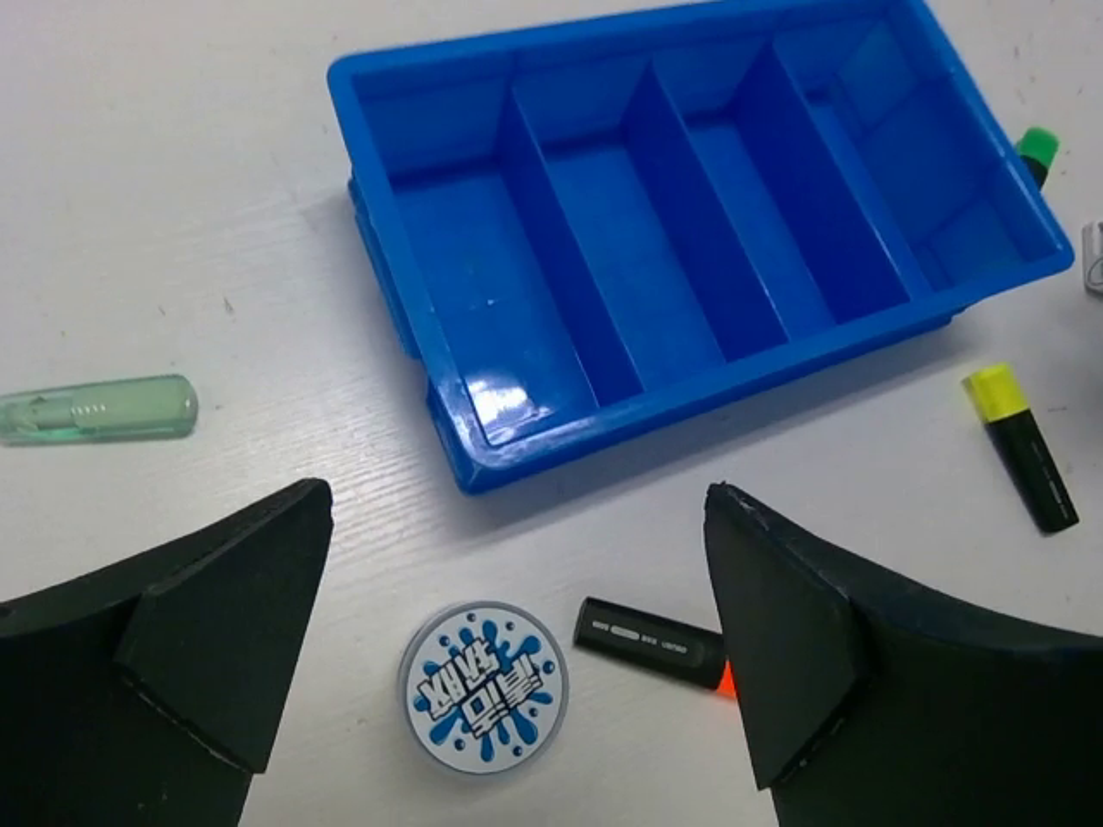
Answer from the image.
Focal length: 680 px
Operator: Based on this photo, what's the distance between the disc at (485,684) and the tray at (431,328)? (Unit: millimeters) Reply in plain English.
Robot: The direct distance between the disc at (485,684) and the tray at (431,328) works out to 139 millimeters.
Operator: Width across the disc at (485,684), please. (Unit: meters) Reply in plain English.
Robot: The span of the disc at (485,684) from edge to edge is 0.061 meters.
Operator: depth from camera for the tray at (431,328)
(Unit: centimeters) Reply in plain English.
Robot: The tray at (431,328) lies at roughly 27.2 centimeters from the camera.
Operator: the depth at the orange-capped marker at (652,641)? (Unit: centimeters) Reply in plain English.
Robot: The orange-capped marker at (652,641) is at a depth of 32.4 centimeters.
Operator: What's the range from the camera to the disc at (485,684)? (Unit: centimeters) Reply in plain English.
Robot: The depth of the disc at (485,684) is 25.0 centimeters.
